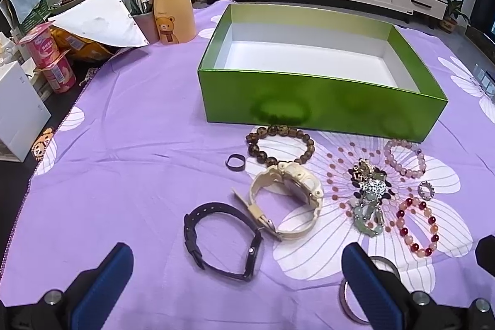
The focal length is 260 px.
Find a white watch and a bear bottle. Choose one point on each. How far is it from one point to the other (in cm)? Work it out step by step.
White watch: pixel (297, 178), depth ≈ 19.8 cm
Bear bottle: pixel (173, 6), depth ≈ 35.3 cm
Offset in the image plane ≈ 32.2 cm
Depth offset = 35.3 - 19.8 = 15.5 cm
Straight-line distance = √(offset in the image plane² + depth offset²) = √(32.2² + 15.5²) = 35.7 cm
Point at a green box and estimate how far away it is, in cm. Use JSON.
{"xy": [377, 92], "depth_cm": 21.7}
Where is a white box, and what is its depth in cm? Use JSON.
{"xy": [23, 117], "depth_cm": 27.0}
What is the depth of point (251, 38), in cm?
38.8
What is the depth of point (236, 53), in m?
0.37
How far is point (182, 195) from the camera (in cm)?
23.9
